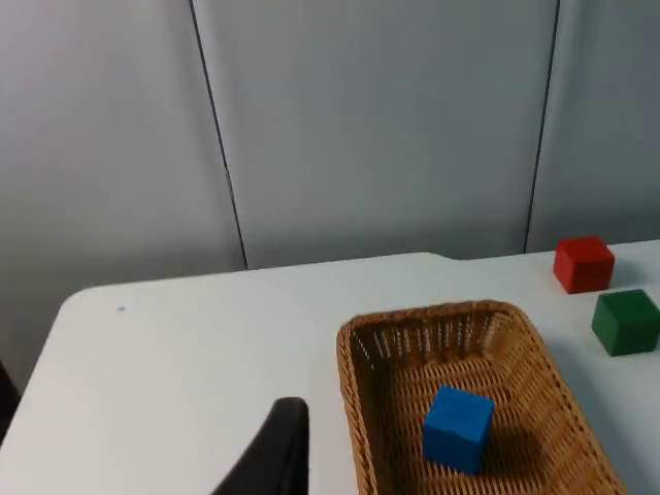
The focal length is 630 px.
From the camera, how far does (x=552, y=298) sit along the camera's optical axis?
768mm

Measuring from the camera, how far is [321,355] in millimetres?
724

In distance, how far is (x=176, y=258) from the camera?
918 millimetres

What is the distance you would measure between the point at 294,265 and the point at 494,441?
430 millimetres

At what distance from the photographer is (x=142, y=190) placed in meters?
0.843

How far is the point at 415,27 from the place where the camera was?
0.723 m

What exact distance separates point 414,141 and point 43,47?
17.67 inches

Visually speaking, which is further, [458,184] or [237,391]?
[458,184]

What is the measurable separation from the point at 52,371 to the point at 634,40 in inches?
30.61

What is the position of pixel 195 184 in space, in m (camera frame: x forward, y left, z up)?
(0.841, 0.183, 0.100)

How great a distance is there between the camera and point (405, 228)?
2.954ft

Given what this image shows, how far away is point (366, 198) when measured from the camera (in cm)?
86.8

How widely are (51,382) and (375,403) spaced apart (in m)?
0.374

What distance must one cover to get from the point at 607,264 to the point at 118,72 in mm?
614

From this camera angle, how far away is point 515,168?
2.766ft

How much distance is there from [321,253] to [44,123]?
0.397 meters

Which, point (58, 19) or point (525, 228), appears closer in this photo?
point (58, 19)

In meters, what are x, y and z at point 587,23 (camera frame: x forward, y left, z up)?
(0.726, -0.288, 0.268)

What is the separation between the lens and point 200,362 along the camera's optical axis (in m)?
0.731

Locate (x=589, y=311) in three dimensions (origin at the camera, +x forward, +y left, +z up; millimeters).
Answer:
(744, -298, -62)
